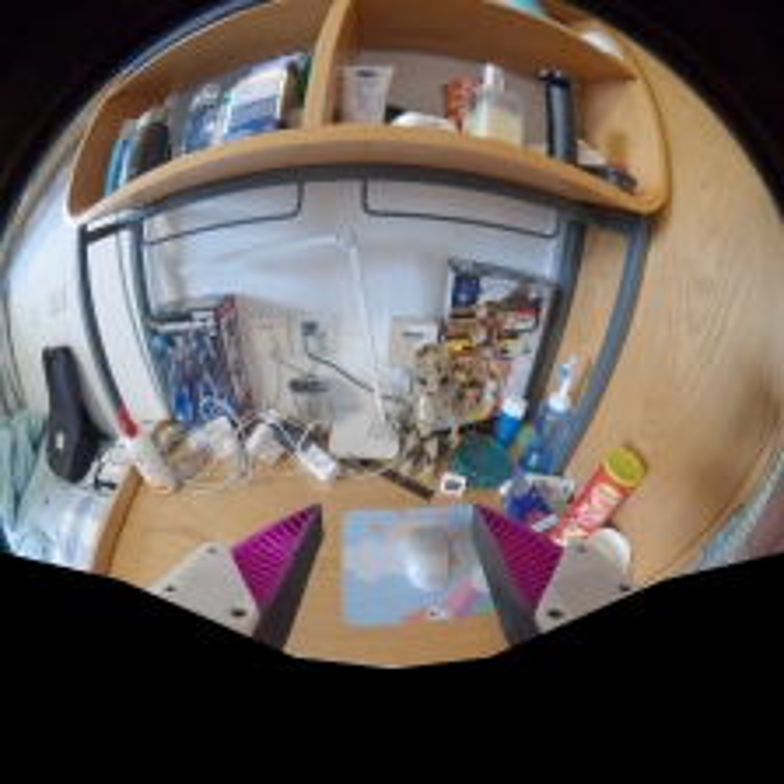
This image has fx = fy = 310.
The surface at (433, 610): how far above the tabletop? 0.0 inches
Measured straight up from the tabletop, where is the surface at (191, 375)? 6.5 inches
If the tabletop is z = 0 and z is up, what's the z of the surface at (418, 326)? 9.9 inches
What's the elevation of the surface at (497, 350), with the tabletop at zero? 8.6 inches
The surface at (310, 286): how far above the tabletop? 12.2 inches
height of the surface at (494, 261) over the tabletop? 14.7 inches
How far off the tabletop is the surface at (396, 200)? 18.6 inches
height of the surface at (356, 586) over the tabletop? 0.0 inches
